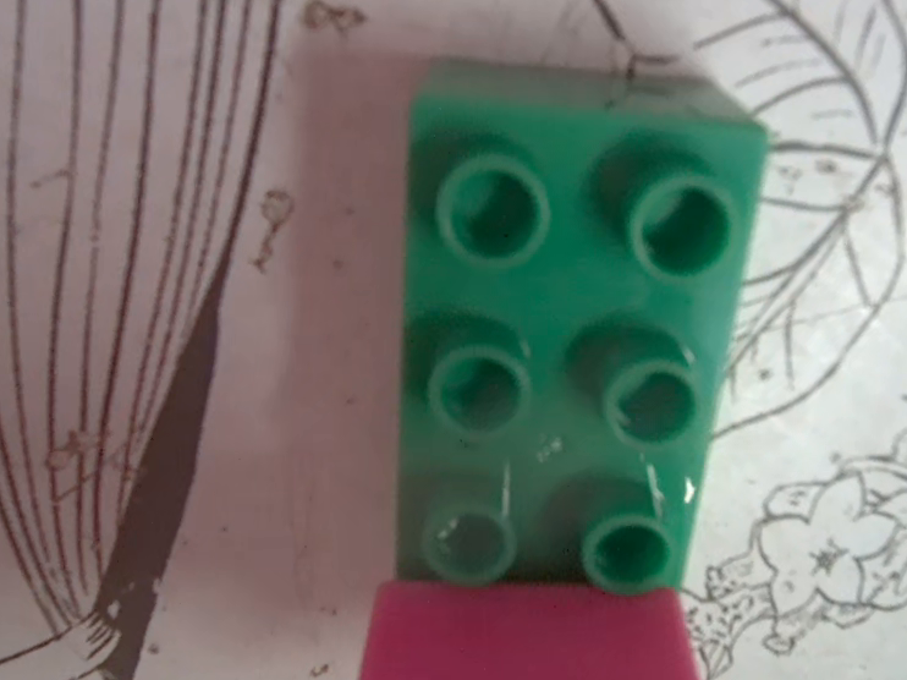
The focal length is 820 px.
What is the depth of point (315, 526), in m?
0.11
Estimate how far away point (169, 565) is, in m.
0.11
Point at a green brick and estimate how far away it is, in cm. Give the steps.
Location: (580, 225)
Edges: (406, 318), (727, 343)
Size in the image = √((727 - 406)² + (343 - 318)²) = 322 px
Real size ≈ 3.0 cm
Depth = focal length · real size / size in the image = 820 · 3.0 / 322 = 7.6 cm
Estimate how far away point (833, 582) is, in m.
0.12
